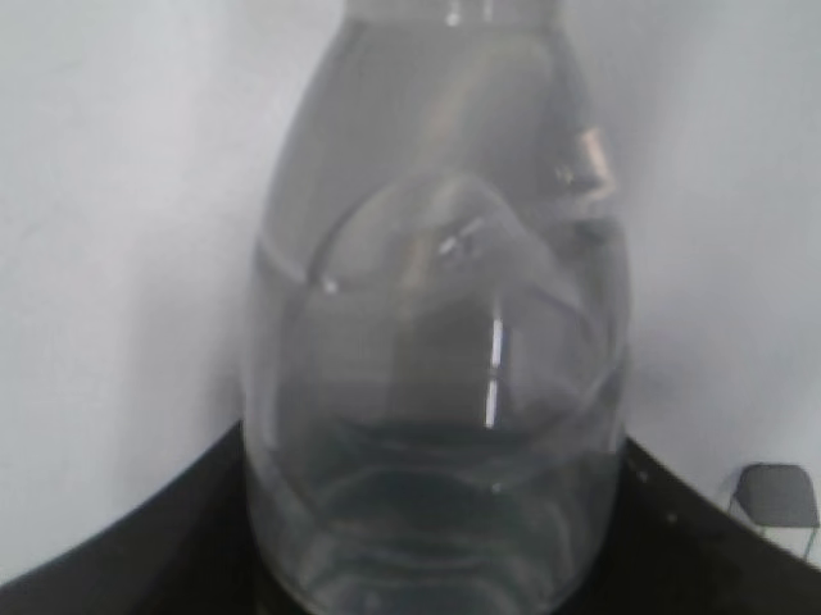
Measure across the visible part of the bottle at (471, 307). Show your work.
True size ≈ 7.6 cm
Edges: (250, 307), (629, 307)
Size in the image = 629 - 250 = 379 px
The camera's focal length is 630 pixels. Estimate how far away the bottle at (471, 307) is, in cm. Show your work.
Depth = focal length · true size / size in the image = 630 · 7.6 / 379 = 12.6 cm
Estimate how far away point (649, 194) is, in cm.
11.9
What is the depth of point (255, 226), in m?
0.119
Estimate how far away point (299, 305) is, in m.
0.125
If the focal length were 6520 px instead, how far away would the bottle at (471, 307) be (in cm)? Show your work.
Depth = focal length · true size / size in the image = 6520 · 7.6 / 379 = 130.7 cm
